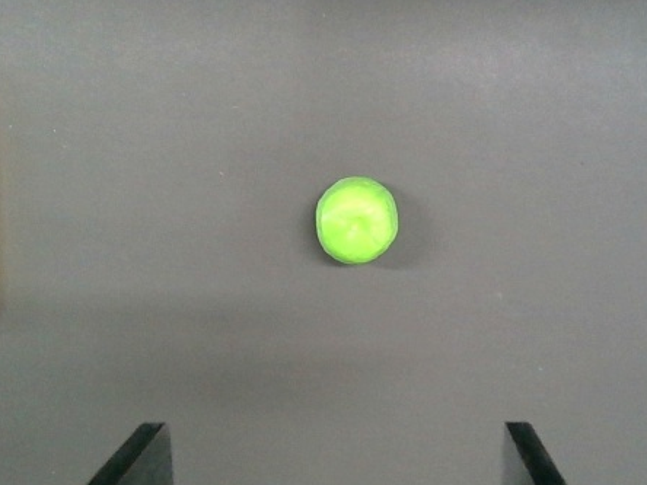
Q1. What's the camera depth reading for the apple?
A1. 46.5 centimetres

Q2. is the apple thinner than 3 centimetres across
(Y/N)
A2. N

